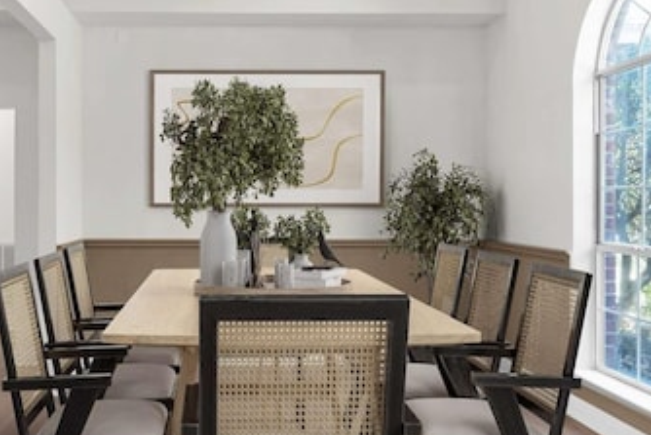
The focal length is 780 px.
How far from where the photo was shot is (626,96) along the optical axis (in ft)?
13.9

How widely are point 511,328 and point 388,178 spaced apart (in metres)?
1.40

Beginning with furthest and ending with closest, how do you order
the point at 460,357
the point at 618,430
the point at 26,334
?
the point at 618,430, the point at 460,357, the point at 26,334

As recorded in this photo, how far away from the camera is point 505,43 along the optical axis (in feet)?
17.9

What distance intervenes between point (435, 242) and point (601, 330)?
4.06 feet

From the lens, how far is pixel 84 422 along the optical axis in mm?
2065

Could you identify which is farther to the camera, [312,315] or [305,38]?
[305,38]

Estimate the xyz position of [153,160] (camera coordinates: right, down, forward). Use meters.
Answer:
(-1.25, -0.41, 5.52)

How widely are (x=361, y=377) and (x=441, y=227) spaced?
11.6 feet

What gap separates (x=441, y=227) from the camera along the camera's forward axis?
527 cm

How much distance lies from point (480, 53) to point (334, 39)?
108cm

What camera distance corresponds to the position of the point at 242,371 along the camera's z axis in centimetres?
178

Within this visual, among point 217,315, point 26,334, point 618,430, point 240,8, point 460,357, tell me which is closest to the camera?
point 217,315

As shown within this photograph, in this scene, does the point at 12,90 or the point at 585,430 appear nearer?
the point at 585,430

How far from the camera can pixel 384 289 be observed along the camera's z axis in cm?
316

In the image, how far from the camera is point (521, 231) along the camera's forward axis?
5177 millimetres

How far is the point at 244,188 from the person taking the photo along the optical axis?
2896mm

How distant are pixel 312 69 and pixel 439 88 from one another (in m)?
0.94

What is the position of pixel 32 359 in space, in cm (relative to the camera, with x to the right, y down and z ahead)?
(-93, 45, 236)

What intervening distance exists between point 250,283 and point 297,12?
108 inches

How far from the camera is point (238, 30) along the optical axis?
220 inches

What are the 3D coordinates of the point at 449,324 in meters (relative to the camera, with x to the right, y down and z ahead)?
(0.38, 0.33, 2.47)

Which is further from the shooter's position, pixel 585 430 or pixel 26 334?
pixel 585 430
